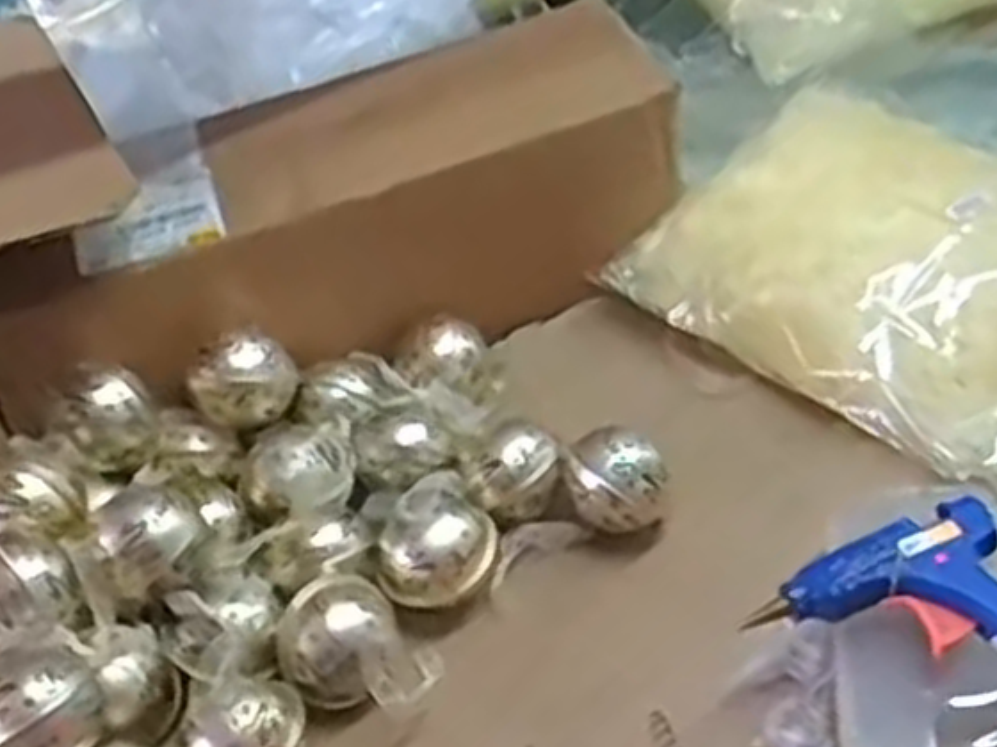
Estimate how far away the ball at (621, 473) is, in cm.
66.7
